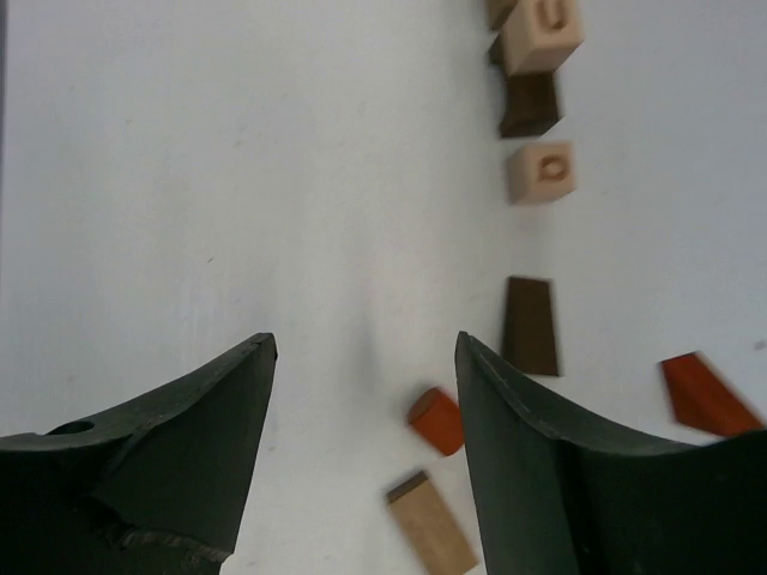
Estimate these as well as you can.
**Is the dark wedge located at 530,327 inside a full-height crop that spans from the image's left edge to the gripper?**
no

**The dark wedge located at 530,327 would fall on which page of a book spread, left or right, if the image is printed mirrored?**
left

